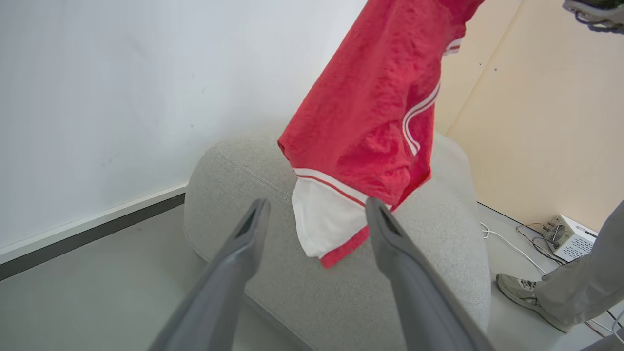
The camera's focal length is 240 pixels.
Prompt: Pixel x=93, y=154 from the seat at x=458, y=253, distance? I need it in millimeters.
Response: ~683 mm

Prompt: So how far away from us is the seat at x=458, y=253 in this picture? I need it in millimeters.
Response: ~349 mm

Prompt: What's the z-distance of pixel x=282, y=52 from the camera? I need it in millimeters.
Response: ~772 mm

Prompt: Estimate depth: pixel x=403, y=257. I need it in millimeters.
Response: ~74 mm

